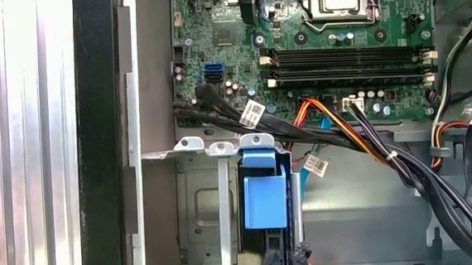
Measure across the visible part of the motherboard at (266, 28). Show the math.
Physical span ~ 24.3 cm
Edges: (173, 28), (431, 28)
Apparent span = 431 - 173 = 258 px
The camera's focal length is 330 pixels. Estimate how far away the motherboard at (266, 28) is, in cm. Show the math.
Depth = focal length * physical span / apparent span = 330 * 24.3 / 258 = 31.1 cm
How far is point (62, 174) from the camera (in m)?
0.322
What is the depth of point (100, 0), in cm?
14.7
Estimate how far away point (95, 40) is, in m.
0.147
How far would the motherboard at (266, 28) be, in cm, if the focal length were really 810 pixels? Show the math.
Depth = focal length * physical span / apparent span = 810 * 24.3 / 258 = 76.3 cm
